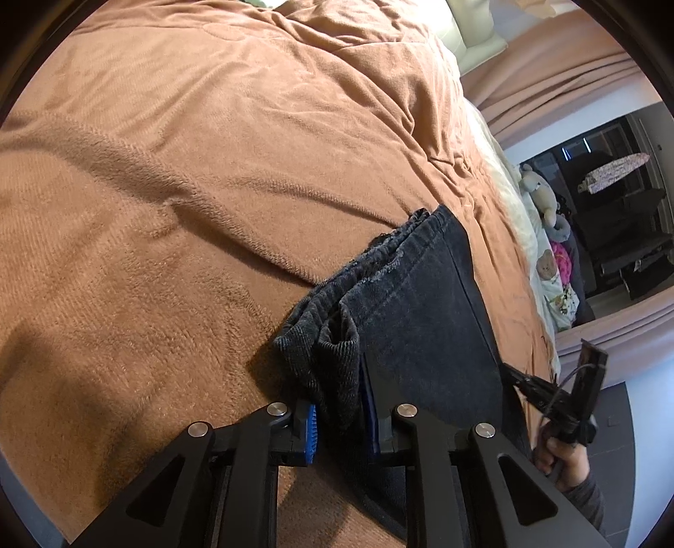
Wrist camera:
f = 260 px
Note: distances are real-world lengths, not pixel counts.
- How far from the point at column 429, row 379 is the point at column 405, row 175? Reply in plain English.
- The vector from the point at column 405, row 175 to the point at column 429, row 379 has a length of 23 cm.
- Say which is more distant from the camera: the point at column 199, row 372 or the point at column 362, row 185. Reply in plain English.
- Between the point at column 362, row 185 and the point at column 199, row 372, the one that lies farther from the camera is the point at column 362, row 185.
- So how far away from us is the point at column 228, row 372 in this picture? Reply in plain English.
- The point at column 228, row 372 lies at roughly 9 cm from the camera.
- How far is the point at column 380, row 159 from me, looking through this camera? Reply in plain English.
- The point at column 380, row 159 is at a depth of 24 cm.
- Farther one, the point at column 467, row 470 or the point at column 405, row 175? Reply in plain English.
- In terms of distance to the camera, between the point at column 467, row 470 and the point at column 405, row 175 the larger belongs to the point at column 405, row 175.
